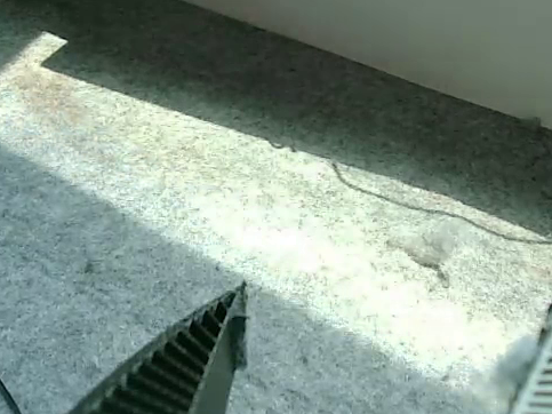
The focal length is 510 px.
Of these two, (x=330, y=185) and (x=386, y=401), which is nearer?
(x=386, y=401)

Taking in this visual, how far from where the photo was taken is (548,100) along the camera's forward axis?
393mm

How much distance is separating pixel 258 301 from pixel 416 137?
0.603 ft

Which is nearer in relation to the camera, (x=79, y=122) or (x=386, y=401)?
(x=386, y=401)

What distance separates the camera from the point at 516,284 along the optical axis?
300mm

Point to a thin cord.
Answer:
[410,207]

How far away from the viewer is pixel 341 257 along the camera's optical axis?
0.302m

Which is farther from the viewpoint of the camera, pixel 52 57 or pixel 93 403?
pixel 52 57

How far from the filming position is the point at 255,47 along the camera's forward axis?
17.59 inches

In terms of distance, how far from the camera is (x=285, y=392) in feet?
0.800

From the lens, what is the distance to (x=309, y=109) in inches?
15.58

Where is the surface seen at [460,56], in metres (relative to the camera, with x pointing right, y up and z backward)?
(0.140, 0.114, -0.404)

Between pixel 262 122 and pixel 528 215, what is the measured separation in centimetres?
19.0

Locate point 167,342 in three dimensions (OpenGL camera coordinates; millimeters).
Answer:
(-23, -29, -108)

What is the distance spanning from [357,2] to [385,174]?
0.152 m

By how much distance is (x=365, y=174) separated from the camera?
1.155 feet

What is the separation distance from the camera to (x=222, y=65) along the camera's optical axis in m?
0.425

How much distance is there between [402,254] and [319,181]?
7.4 cm
